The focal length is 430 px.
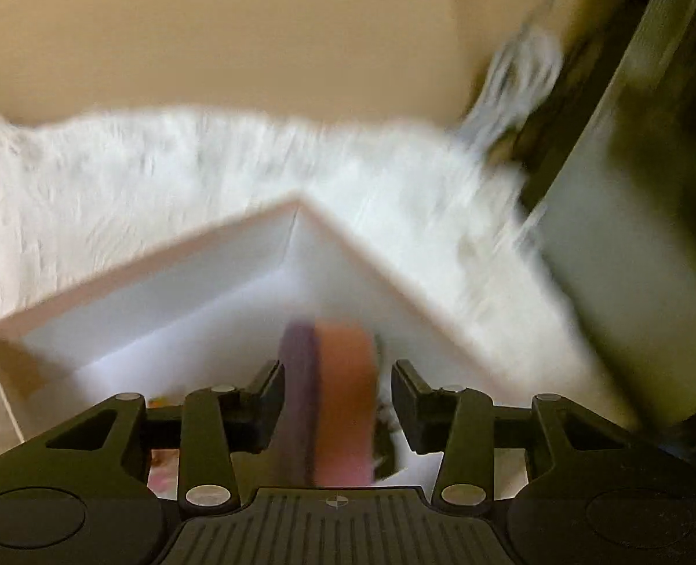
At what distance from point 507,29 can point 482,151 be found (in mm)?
116

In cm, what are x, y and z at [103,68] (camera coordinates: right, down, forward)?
(-14.9, -13.0, 21.0)

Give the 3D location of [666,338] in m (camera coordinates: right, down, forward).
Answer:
(0.225, 0.042, 0.243)

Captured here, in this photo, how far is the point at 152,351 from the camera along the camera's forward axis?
21.0 cm

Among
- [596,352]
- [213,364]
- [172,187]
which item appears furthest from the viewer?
[596,352]

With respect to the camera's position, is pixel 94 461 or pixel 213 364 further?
pixel 213 364

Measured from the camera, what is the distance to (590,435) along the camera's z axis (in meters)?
0.075

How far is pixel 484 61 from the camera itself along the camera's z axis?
311 mm

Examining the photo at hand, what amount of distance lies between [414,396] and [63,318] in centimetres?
15.8

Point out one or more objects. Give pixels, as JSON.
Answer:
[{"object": "sponge", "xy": [334, 399]}, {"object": "open box", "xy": [195, 254]}]

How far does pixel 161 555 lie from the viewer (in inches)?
1.89

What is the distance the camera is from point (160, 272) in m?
0.197

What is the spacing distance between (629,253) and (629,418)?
0.402 feet

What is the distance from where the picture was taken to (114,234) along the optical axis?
0.220 metres

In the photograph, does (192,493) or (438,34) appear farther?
(438,34)

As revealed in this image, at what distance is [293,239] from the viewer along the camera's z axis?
0.837 feet

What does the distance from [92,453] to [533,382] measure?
0.860 ft

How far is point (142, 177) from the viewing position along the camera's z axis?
235 mm
